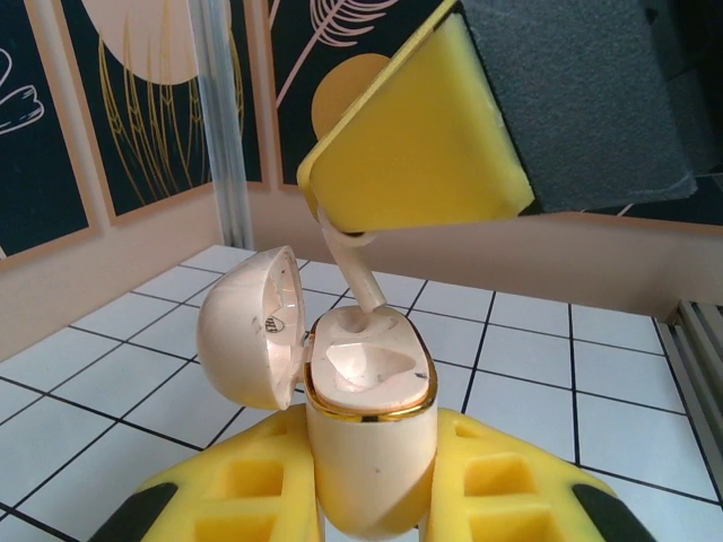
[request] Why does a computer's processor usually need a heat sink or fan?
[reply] It gives off heat as it works, and cooling keeps it from slowing down or being damaged.
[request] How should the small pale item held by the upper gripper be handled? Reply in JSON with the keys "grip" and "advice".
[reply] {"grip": "light and steady", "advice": "Line it up with its slot before lowering it, and avoid squeezing or forcing it."}
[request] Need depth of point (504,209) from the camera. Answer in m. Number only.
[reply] 0.075
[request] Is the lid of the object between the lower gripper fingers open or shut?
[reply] The lid is open.
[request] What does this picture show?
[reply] Yellow gripper fingers hold a pale pink earbud case above a white tiled surface while another yellow gripper holds an earbud at one of its slots, with botanical prints on the wall behind.
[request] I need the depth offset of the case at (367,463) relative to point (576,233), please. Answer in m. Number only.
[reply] -0.571
